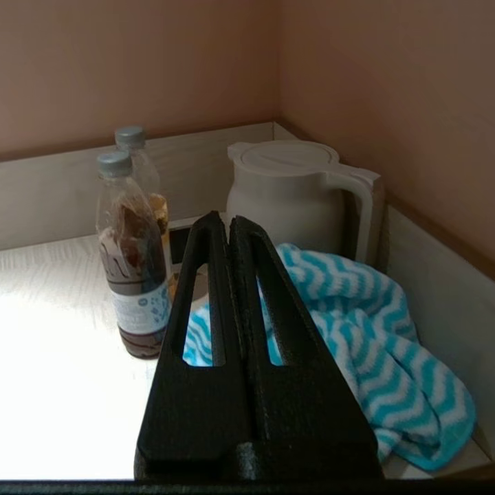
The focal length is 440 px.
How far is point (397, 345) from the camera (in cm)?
36.8
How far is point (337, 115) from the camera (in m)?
0.554
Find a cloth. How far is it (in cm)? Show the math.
Position in the image: (412, 396)
Opposite edges: (340, 256), (444, 464)
Size in the image = √((444 − 340)² + (464 − 256)²) = 233 px
Real size ≈ 19.1 cm
Distance = focal length × real size ÷ size in the image = 440 × 19.1 ÷ 233 = 36.1 cm
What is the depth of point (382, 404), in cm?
36.0
